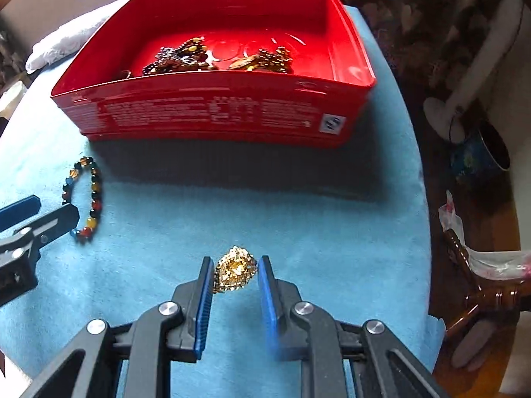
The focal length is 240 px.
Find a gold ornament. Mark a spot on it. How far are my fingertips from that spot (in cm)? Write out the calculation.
Where the fingertips would meet: at (238, 272), depth ≈ 12.9 cm
Gold ornament: at (235, 272), depth ≈ 12.0 cm
Forward = object depth - fingertip depth = 12.0 - 12.9 = -0.9 cm
Right of the fingertips ≈ -0.1 cm
Down from the fingertips ≈ -0.3 cm
Distance = √(forward² + right² + down²) = √((-0.9)² + (-0.1)² + (-0.3)²) = 1.0 cm
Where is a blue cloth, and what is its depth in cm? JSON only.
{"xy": [332, 224], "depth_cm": 15.3}
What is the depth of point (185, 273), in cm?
15.2
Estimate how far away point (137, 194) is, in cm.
17.5
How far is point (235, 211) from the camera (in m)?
0.163
